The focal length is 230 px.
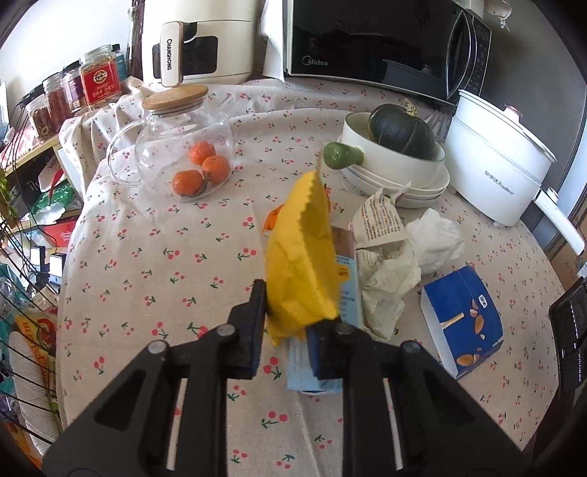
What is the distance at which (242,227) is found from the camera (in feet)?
0.77

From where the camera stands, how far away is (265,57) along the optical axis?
0.35m

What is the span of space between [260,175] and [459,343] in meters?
0.30

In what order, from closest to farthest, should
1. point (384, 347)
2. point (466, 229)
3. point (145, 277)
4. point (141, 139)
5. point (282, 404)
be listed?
point (384, 347) → point (282, 404) → point (145, 277) → point (141, 139) → point (466, 229)

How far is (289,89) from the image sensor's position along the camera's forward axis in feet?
1.06

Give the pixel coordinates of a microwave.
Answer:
(382, 40)

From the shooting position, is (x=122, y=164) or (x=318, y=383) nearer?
(x=318, y=383)

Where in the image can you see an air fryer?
(198, 40)

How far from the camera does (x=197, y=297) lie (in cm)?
17.8

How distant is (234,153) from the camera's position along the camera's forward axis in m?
0.33

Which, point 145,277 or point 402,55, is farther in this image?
point 402,55

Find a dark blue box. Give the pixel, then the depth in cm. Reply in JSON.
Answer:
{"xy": [462, 323], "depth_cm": 13.8}

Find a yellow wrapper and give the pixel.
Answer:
(301, 257)

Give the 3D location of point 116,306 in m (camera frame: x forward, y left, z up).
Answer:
(0.160, 0.157, -0.071)

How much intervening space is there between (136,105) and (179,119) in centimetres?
19.4

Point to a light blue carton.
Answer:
(345, 290)

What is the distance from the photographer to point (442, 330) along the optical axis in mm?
141

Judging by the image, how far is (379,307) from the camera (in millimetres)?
141

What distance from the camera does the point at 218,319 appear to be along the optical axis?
167 millimetres

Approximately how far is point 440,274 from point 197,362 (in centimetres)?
24.1

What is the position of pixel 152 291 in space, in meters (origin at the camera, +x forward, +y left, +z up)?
(0.176, 0.120, -0.056)

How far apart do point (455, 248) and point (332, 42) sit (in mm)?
321

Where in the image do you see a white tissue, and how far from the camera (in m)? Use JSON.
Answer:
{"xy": [437, 235], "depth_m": 0.167}
